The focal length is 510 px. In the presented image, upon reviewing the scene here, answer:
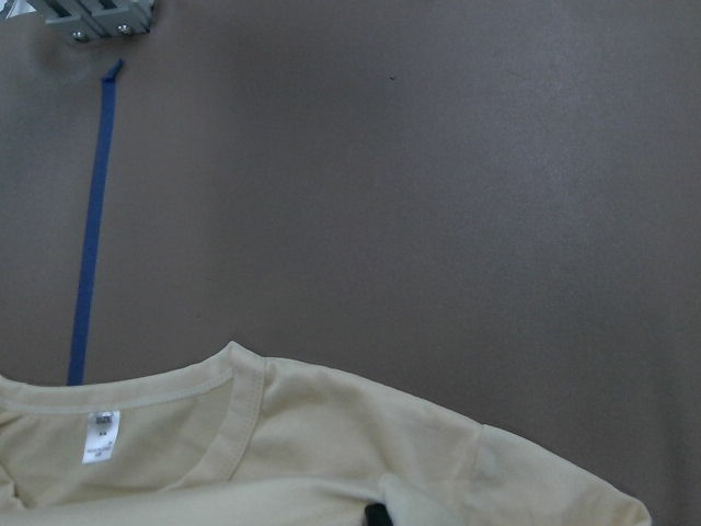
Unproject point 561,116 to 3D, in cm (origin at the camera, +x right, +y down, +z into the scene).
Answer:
(11.3, -7.8, 27.2)

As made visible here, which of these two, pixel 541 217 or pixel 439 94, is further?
pixel 439 94

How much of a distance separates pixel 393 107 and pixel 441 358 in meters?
0.144

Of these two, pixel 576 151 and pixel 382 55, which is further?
pixel 382 55

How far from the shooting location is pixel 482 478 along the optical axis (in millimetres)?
231

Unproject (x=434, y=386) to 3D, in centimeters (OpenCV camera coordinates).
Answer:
(4.1, 6.2, 25.0)

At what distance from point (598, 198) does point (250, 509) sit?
0.220 metres

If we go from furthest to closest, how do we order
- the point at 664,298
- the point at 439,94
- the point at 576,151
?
the point at 439,94, the point at 576,151, the point at 664,298

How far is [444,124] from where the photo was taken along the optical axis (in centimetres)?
28.3

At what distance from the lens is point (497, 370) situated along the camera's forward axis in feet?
0.808

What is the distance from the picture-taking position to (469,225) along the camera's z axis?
0.266 meters

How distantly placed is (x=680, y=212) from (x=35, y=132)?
389 millimetres

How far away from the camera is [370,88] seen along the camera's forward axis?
11.71 inches

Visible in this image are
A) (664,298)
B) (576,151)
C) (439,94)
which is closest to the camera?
(664,298)

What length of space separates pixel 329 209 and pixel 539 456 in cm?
16.2

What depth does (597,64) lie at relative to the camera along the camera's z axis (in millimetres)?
275

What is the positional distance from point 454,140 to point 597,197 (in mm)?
80

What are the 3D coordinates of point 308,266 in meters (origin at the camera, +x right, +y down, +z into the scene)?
(-0.024, 0.003, 0.279)

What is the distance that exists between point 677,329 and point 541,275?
0.213ft

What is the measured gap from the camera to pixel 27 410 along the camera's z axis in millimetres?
290

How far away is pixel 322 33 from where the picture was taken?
1.025 ft

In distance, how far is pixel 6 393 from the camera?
29.4 centimetres

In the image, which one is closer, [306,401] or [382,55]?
[306,401]
